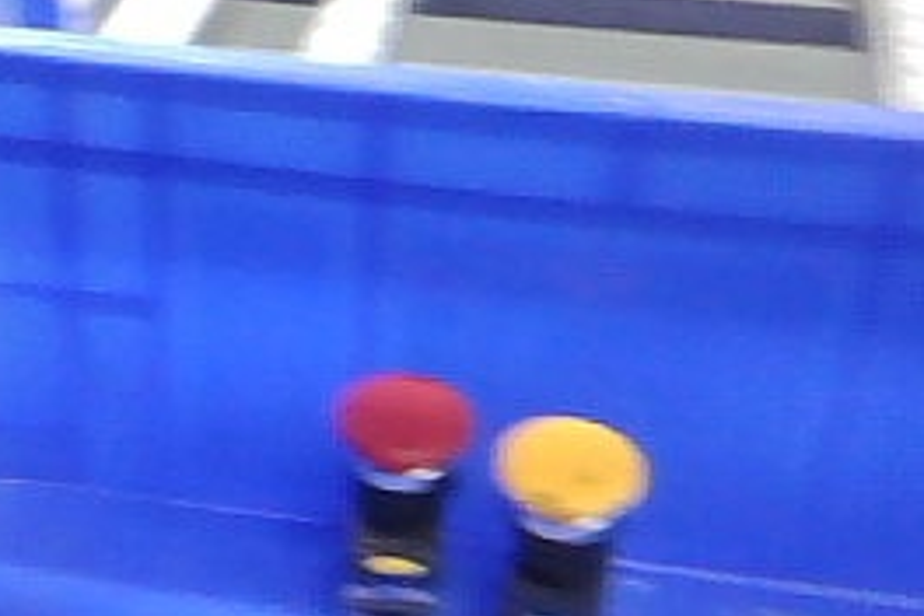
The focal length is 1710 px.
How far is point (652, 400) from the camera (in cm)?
47.8
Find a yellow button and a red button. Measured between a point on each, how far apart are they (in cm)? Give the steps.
Yellow button: pixel (568, 467), depth ~ 44.0 cm
Red button: pixel (407, 421), depth ~ 45.4 cm
Offset across the image ~ 4.2 cm
Depth offset = 45.4 - 44.0 = 1.4 cm
Straight-line distance = sqrt(offset across the image**2 + depth offset**2) = sqrt(4.2**2 + 1.4**2) = 4.4 cm
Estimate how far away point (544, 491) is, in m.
0.434
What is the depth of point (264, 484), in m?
0.524
